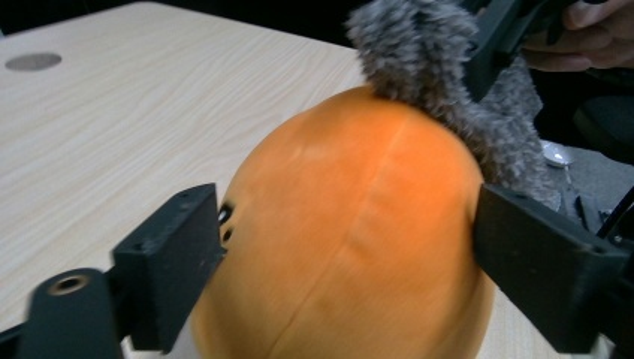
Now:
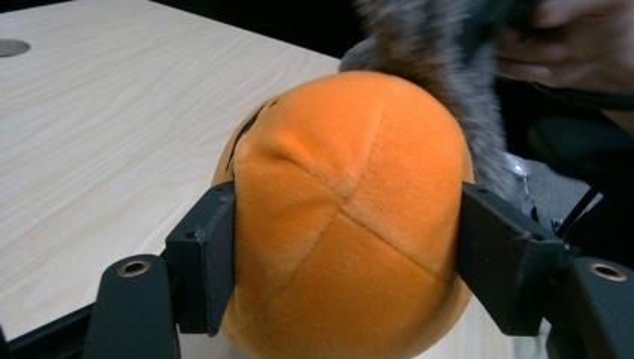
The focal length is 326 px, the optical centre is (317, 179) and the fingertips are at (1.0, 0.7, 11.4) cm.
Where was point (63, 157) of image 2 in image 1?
[92, 162]
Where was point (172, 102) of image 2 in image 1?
[195, 103]
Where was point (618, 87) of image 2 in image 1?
out of view
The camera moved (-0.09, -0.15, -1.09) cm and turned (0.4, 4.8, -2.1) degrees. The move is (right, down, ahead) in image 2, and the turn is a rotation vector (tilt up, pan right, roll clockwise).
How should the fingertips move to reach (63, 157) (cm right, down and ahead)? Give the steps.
Match in image 1: (92, 162)
Lens distortion: small
With the camera's turn undone = (92, 162) rotated by (-0.4, -4.8, 2.1) degrees = (50, 154)
Parallax in x = 50 - 63 = -13 px
Pixels from centre = 50 - 317 = -267 px
Depth = (focal length · move right - pixels from centre · move ahead) / parallax = (326 · (-0.09) - (-267) · (-1.09)) / (-13) = (-29.34 - 291.03) / (-13) = -320.37 / (-13) = 24.6 cm
Right of the camera ≈ -19.4 cm
Down from the camera ≈ -1.7 cm
Offset = (right, down, depth) - fingertips = (-19.4, -1.7, 24.6) - (1.0, 0.7, 11.4) = (-20.4, -2.4, 13.2) cm
If I closed now, would that point be between the fingertips? no
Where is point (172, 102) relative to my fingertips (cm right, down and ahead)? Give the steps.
Match in image 1: (195, 103)
Lens distortion: small
With the camera's turn undone = (195, 103) rotated by (-0.4, -4.8, 2.1) degrees = (166, 98)
Parallax in x = 166 - 172 = -6 px, too small to triangulate
Depth by eye ≈ 31.6 cm
Right of the camera = (x - centre x) · depth / focal length = (172 - 317) · 31.6 / 326 = -14.1 cm
Down from the camera = (y - centre y) · depth / focal length = (102 - 179) · 31.6 / 326 = -7.5 cm
Offset = (right, down, depth) - fingertips = (-14.1, -7.5, 31.6) - (1.0, 0.7, 11.4) = (-15.1, -8.2, 20.2) cm
If I closed now, would that point be between the fingertips? no
